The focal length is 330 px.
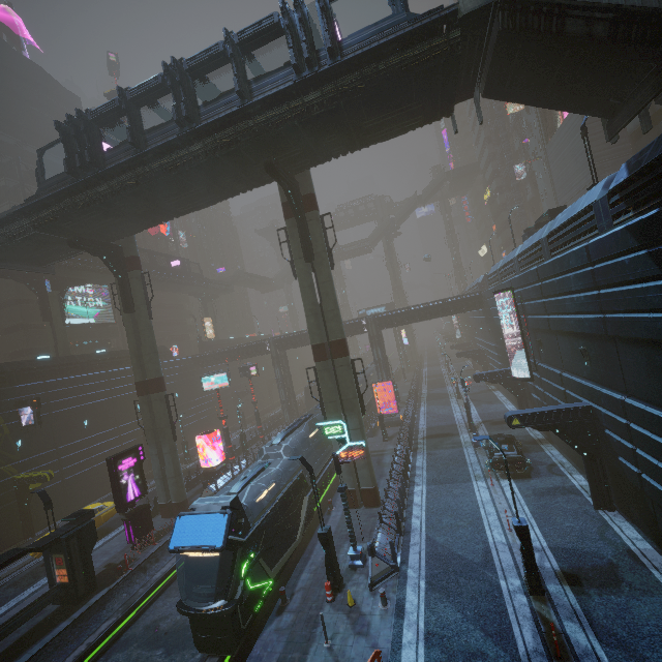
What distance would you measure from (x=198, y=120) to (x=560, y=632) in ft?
78.4

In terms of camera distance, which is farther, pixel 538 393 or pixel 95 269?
pixel 95 269

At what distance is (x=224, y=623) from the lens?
39.7ft

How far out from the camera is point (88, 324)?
4503cm

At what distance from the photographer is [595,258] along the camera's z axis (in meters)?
12.1

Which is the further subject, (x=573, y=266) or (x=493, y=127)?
(x=493, y=127)

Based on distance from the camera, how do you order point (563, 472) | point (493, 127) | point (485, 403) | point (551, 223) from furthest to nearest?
point (493, 127) → point (485, 403) → point (563, 472) → point (551, 223)

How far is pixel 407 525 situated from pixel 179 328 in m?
55.9

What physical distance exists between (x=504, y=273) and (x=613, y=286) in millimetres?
16349

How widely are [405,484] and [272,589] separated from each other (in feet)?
32.1

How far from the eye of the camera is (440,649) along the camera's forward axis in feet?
34.5

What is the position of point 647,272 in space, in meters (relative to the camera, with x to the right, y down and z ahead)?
(9.14, -1.69, 9.58)

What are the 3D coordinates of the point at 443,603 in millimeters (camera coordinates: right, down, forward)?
(4122, 10010, 12156)

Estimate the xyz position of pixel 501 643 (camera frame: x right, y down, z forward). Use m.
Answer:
(5.29, 9.72, 10.28)

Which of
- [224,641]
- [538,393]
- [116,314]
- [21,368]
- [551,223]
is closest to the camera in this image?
[224,641]

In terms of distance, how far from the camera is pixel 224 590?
1214 centimetres

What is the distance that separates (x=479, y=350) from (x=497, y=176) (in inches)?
1335

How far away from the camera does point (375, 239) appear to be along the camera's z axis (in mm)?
74812

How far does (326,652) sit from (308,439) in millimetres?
10837

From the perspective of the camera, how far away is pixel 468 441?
26.7 m

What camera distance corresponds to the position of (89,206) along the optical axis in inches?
714

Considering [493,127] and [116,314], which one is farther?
[493,127]

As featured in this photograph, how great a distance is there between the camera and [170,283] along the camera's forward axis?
161 ft
